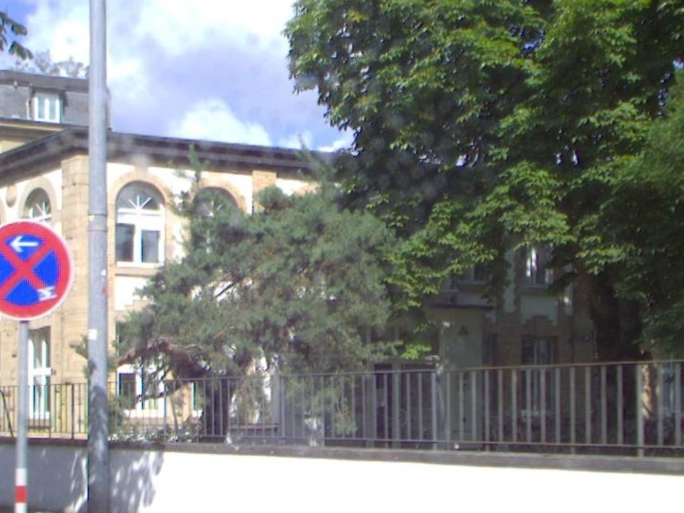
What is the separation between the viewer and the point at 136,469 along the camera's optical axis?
11006 mm

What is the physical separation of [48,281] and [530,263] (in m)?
23.9

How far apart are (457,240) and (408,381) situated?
963cm

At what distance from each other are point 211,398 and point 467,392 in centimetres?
839

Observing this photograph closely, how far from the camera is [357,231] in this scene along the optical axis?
55.1 feet

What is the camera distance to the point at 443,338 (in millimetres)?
23902

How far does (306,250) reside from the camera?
17098 mm

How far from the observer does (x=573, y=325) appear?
27.9m

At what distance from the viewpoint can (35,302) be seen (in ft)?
17.7

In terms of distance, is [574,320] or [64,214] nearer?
[64,214]

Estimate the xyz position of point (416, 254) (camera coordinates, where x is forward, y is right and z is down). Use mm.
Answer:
(17685, 1357, -9)

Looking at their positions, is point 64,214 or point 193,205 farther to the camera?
point 64,214

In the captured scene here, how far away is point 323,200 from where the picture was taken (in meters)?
17.7

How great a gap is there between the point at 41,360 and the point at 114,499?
13.5 m

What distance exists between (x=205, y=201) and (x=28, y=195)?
835 centimetres

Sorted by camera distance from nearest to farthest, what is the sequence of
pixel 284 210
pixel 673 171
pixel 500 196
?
pixel 673 171 → pixel 500 196 → pixel 284 210

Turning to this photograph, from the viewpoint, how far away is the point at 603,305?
759 inches

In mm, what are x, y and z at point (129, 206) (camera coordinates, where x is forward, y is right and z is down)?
(27104, -6322, -1454)

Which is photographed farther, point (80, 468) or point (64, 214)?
point (64, 214)

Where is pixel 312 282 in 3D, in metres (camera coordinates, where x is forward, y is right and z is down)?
(16.91, -0.57, 0.46)

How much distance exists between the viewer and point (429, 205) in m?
20.7

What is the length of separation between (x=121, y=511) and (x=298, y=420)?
10.9m

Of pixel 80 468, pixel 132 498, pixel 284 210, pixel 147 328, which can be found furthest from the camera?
pixel 284 210
